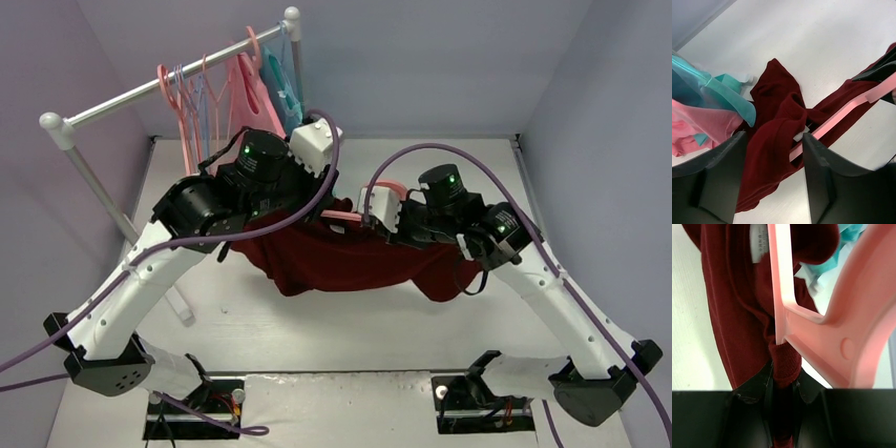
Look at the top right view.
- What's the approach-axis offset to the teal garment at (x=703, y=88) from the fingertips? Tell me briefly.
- Around 13.7 centimetres forward.
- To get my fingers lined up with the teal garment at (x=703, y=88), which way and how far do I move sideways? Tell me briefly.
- Just about 12.1 centimetres to the left.
